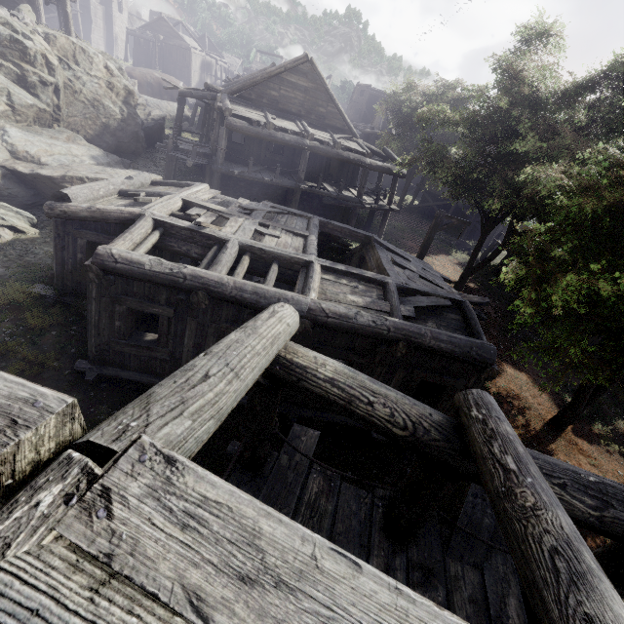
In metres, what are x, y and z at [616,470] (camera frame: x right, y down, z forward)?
(10.17, 5.29, 10.41)

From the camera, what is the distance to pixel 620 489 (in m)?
3.02

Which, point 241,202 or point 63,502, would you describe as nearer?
point 63,502

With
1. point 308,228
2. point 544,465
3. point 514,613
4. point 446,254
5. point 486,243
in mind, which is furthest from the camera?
point 486,243

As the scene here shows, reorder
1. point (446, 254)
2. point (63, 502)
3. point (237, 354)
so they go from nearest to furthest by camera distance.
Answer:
point (63, 502)
point (237, 354)
point (446, 254)

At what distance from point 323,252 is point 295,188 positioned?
13.5 ft

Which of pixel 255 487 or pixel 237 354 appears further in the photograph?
pixel 255 487

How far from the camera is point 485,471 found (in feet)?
7.79

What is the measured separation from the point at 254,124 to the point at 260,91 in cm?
293

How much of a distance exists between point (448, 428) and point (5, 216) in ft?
49.0

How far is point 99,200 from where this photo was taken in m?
9.06

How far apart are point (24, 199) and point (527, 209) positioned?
2166 cm

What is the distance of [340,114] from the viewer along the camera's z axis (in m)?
19.4

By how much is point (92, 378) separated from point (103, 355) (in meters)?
0.56

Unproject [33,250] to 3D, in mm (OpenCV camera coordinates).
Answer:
(-9591, -2133, 10750)

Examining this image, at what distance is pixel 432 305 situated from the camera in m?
8.19

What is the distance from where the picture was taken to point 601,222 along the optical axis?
24.2 ft

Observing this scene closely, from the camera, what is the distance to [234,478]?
442cm

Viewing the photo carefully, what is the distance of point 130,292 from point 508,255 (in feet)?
84.4

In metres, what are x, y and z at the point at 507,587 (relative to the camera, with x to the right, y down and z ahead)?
(2.59, 3.65, 4.14)

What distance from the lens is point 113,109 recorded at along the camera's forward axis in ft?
62.2

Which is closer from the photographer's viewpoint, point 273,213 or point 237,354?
point 237,354

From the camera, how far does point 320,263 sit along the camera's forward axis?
331 inches
